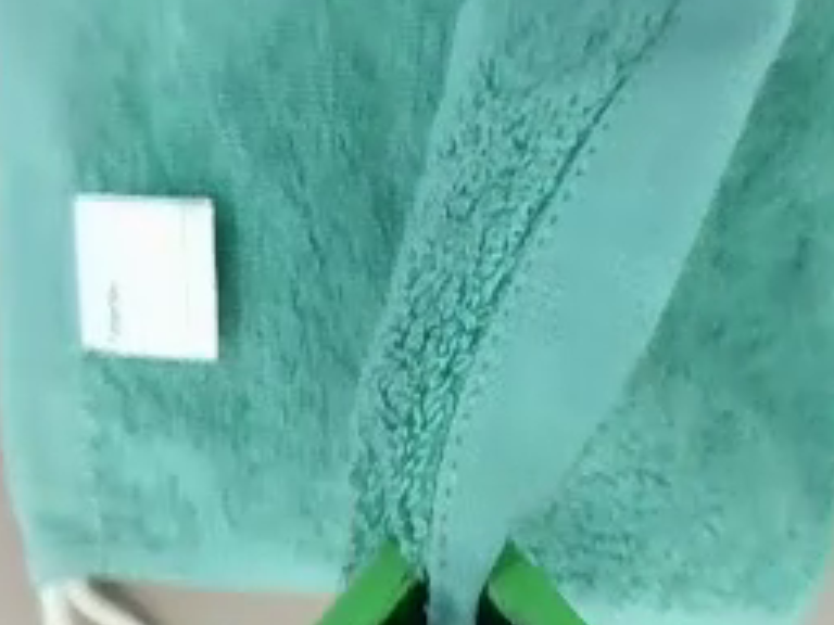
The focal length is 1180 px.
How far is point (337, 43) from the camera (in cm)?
22.8
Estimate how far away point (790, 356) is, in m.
0.247
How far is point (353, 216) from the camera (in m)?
0.236
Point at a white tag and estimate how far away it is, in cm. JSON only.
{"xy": [144, 278], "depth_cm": 23.8}
